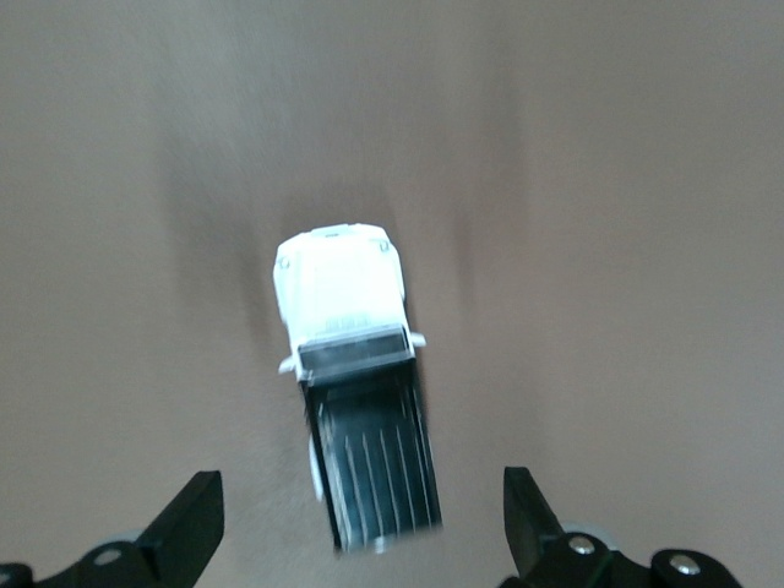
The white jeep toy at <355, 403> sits 2.6 cm from the gripper's fingertips.
